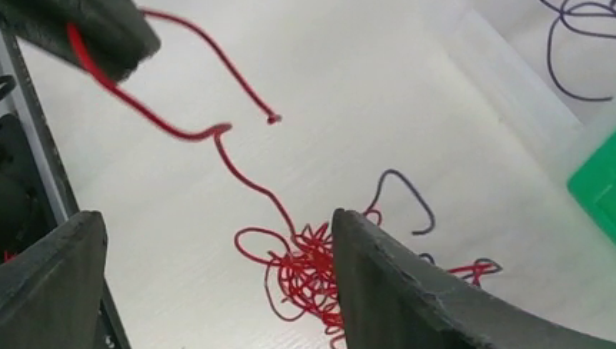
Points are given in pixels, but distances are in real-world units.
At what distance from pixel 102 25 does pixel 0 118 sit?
44.2cm

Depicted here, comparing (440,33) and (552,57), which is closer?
(552,57)

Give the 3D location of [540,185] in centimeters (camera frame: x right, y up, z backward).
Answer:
(12.4, -0.5, -35.4)

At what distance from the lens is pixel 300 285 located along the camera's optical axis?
37.4 centimetres

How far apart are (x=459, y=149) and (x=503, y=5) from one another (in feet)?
0.283

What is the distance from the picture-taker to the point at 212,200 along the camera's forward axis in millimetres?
416

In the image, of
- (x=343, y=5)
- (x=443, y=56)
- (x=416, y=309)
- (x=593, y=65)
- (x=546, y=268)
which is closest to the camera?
(x=416, y=309)

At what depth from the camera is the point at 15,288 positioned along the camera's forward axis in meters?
0.090

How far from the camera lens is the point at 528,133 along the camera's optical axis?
0.346 m

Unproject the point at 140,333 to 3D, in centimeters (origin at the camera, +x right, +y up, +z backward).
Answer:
(-11.0, -10.4, -39.6)

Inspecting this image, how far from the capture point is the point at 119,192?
1.462 feet

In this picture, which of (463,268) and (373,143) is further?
(373,143)

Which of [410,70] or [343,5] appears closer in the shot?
[410,70]

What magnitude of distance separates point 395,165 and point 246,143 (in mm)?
104

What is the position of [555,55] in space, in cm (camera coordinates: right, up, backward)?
(14.0, 6.9, -37.5)

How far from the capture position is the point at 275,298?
0.377 m

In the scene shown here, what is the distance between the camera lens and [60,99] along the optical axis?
1.648ft

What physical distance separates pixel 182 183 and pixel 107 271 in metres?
0.081

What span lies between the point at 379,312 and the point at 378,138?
0.291 m

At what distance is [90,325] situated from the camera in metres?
0.130

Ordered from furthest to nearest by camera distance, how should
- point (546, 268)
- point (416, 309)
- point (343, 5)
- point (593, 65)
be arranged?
point (343, 5), point (593, 65), point (546, 268), point (416, 309)

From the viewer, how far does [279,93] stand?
43.2cm

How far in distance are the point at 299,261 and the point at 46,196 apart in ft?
0.699
